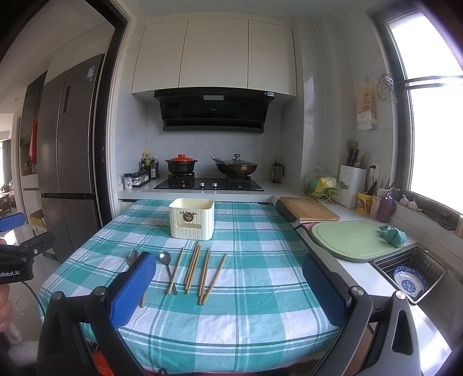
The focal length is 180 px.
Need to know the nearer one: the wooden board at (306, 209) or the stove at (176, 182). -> Looks like the wooden board.
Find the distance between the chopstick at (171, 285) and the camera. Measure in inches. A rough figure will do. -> Around 16 in.
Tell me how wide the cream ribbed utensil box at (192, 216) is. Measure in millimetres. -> Approximately 170 mm.
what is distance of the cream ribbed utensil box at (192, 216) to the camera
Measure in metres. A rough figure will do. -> Roughly 0.63 m from the viewpoint.
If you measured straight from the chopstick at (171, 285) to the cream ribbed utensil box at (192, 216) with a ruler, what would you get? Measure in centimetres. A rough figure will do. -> Approximately 28 cm.
